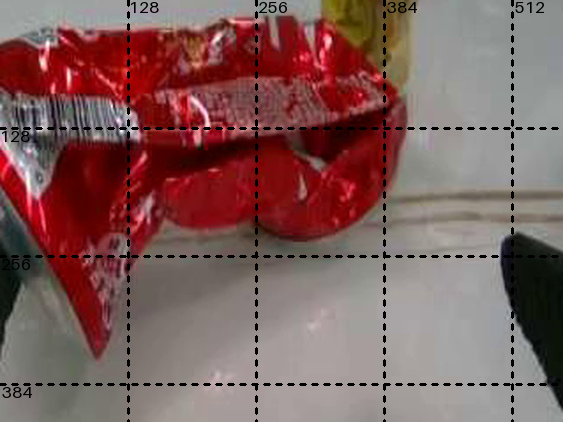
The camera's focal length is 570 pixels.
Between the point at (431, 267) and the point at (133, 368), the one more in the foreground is the point at (133, 368).
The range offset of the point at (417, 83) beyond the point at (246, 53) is 13 cm.
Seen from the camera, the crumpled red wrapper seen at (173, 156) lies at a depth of 14 cm.
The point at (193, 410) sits 14 cm from the camera.
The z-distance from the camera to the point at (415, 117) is 26 cm.
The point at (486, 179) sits 24 cm from the camera.
